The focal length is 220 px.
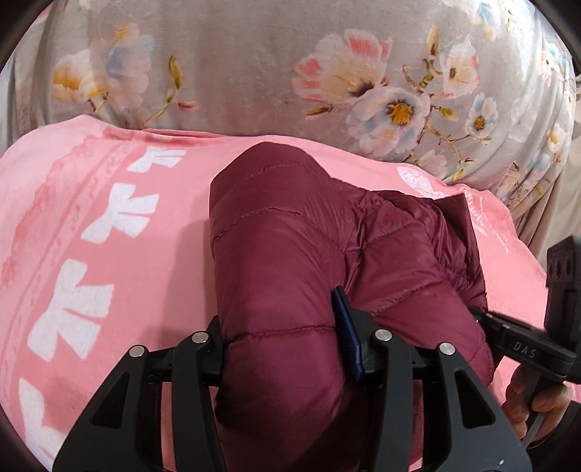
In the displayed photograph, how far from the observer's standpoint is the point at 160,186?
27.5cm

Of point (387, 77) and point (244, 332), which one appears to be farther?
point (387, 77)

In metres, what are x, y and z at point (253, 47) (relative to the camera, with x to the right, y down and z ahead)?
(-0.060, -0.311, 0.267)

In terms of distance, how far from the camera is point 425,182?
502mm

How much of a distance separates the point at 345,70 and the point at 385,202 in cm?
29.8

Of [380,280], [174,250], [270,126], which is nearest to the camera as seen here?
[380,280]

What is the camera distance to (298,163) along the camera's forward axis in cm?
15.8

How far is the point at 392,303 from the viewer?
11.6cm

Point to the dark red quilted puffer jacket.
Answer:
(309, 254)

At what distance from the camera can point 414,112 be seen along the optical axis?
1.325 feet

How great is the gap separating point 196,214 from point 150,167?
14.5 centimetres

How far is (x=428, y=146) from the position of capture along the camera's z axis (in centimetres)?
48.7

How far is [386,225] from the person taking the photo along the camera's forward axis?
0.162 meters

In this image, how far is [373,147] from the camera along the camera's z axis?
0.488 meters

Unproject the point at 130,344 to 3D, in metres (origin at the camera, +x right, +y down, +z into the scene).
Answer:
(-0.125, 0.085, 0.126)

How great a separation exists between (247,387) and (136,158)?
15.57 inches

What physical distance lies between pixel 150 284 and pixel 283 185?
0.152m

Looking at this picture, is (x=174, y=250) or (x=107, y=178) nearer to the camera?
(x=174, y=250)
